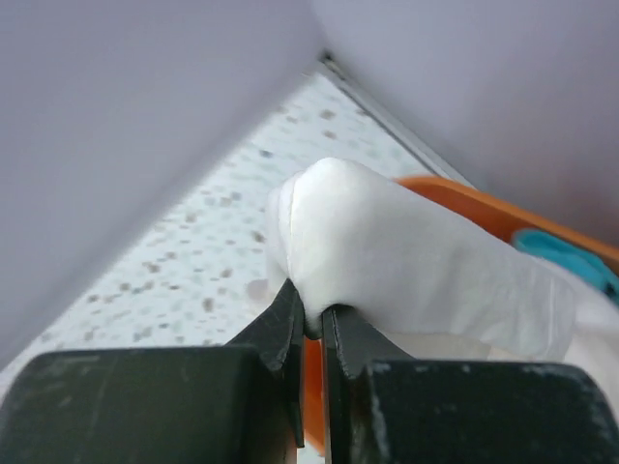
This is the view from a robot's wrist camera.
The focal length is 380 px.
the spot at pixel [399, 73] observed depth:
48.8 centimeters
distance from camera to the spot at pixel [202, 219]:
66.7 centimeters
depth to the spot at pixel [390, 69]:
49.8 centimeters
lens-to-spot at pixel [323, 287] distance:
11.8 centimeters
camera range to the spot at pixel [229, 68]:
58.6 centimeters
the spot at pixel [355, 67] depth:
60.7 centimeters
